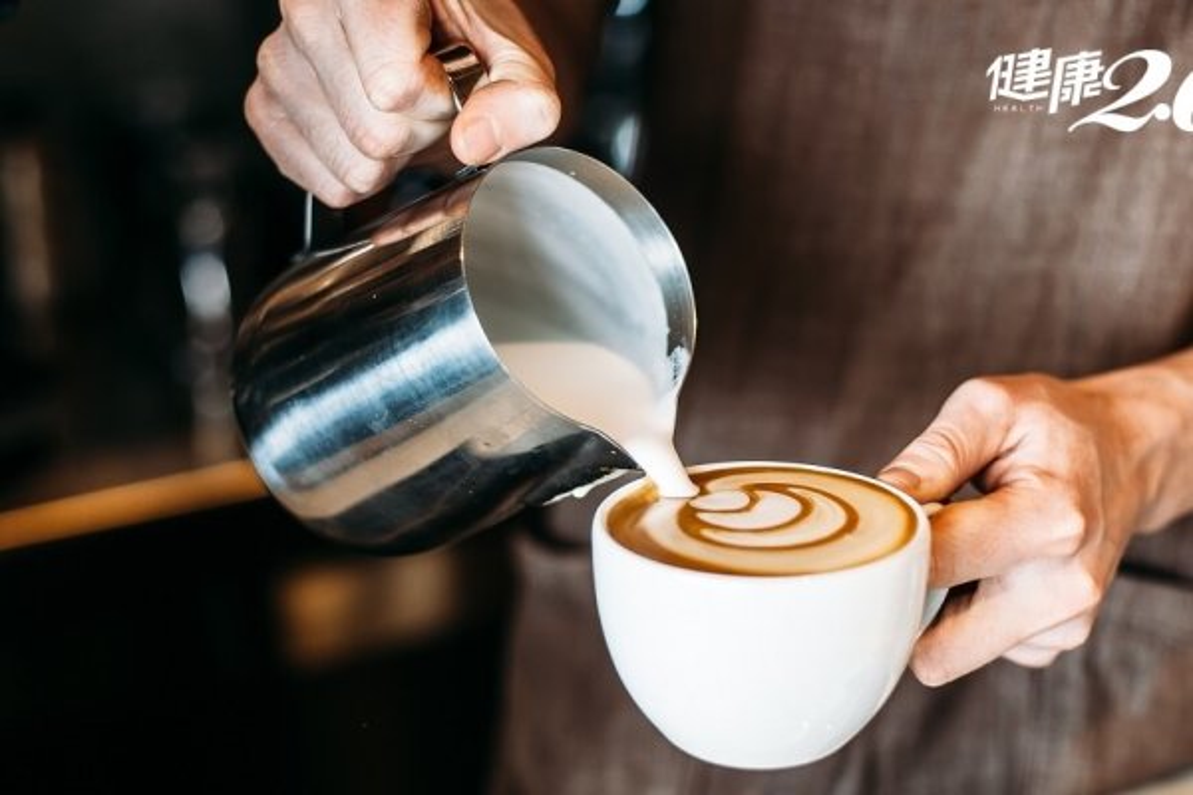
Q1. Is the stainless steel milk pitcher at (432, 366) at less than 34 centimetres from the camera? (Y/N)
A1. N

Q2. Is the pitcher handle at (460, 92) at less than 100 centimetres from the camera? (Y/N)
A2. Y

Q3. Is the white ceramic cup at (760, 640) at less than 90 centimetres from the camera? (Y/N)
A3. Y

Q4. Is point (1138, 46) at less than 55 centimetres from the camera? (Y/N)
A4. N

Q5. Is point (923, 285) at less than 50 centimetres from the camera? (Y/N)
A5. N

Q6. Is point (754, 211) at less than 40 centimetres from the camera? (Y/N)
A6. N

